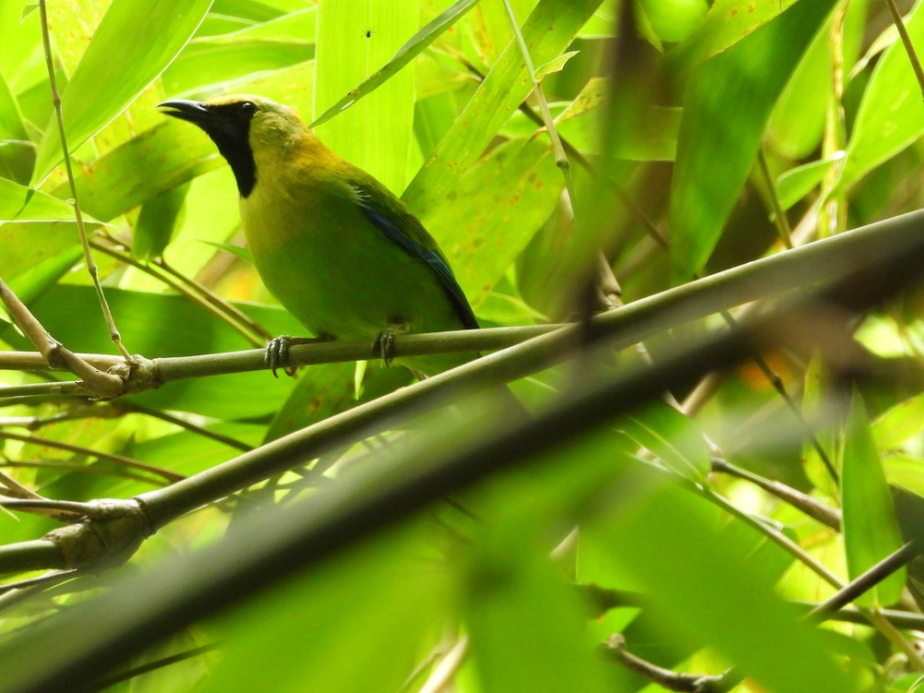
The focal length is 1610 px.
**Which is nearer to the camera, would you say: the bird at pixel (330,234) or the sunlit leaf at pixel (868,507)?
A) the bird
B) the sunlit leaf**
B)

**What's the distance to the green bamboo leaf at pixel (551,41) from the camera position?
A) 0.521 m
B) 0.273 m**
A)

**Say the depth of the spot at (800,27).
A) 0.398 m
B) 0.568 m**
B)

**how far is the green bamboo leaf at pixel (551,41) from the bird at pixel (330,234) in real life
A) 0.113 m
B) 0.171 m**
B)

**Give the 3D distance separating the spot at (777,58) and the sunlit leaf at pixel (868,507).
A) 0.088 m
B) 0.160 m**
B)

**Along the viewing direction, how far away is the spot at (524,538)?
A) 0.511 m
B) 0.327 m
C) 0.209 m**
B)

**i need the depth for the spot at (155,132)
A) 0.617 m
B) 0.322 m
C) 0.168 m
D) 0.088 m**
A)

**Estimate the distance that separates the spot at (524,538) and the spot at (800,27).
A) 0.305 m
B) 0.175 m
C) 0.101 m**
A)

